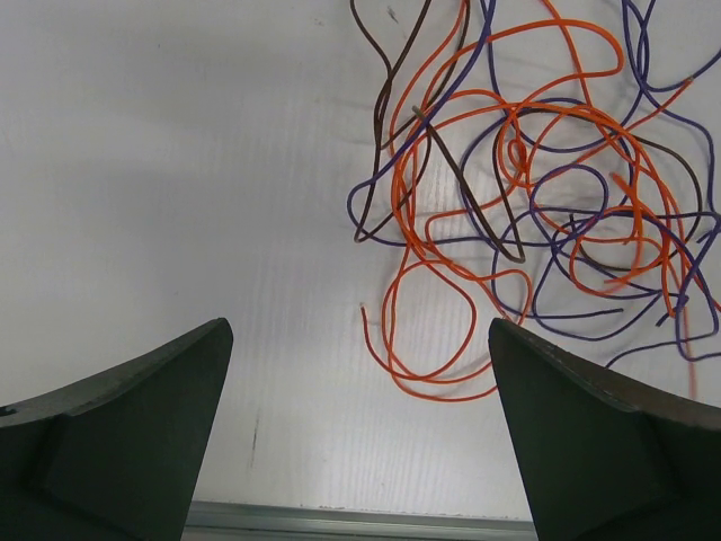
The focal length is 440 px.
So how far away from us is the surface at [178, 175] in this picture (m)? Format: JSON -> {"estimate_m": 0.210}
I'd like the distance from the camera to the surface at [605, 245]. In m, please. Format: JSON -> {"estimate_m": 0.234}
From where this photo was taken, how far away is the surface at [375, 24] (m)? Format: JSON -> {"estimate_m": 0.199}
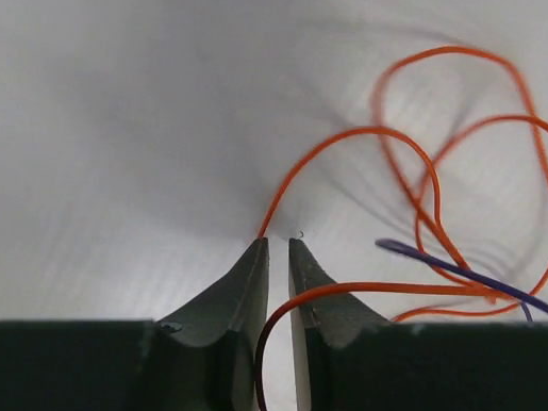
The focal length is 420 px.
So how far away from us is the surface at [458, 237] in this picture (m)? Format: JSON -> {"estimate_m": 0.159}
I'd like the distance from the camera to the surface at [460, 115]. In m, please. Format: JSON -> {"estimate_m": 0.138}
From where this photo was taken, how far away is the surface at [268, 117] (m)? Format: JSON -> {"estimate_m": 0.135}
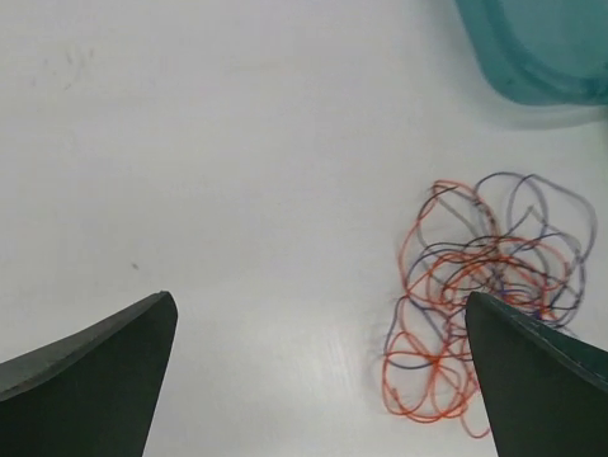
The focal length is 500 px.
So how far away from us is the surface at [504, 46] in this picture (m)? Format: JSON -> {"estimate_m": 0.449}
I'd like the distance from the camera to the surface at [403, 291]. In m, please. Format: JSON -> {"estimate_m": 0.448}
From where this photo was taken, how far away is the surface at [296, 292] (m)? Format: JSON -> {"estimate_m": 0.435}
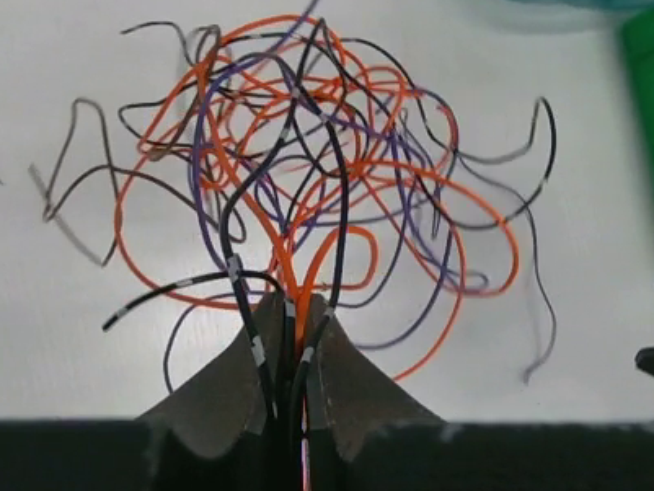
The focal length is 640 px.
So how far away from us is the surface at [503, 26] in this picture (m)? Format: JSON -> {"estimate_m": 0.526}
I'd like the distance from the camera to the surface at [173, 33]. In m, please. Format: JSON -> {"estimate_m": 0.426}
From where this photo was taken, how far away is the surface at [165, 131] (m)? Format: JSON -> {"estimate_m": 0.418}
